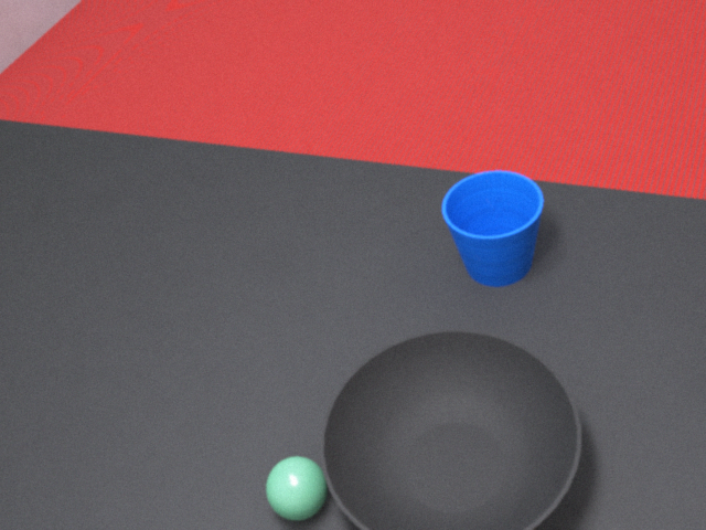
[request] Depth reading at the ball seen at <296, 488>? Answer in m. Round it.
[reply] It's roughly 0.61 metres from the lens.
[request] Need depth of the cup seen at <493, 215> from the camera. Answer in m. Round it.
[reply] The cup seen at <493, 215> sits about 0.79 metres away.
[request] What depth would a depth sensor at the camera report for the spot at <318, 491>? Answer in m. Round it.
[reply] 0.62 metres or so.
